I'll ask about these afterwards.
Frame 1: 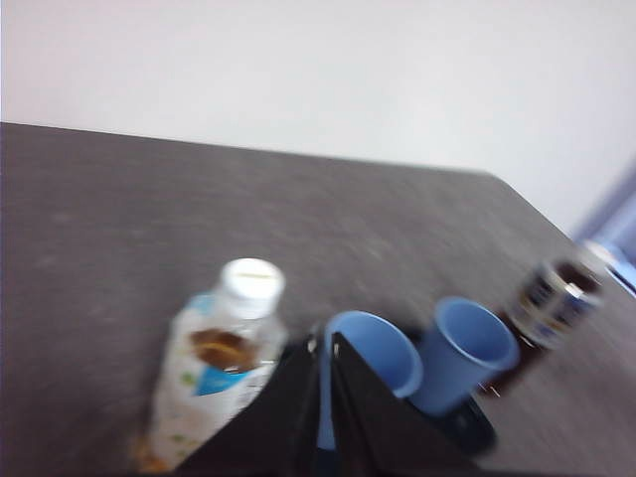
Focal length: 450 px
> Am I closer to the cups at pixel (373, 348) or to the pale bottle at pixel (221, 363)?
the pale bottle
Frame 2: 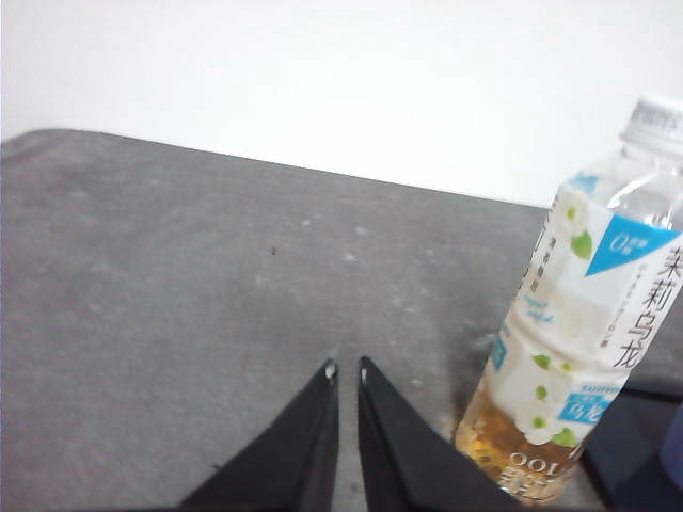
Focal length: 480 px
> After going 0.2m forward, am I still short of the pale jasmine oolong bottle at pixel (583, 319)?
no
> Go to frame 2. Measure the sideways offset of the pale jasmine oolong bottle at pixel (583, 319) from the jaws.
right 0.101m
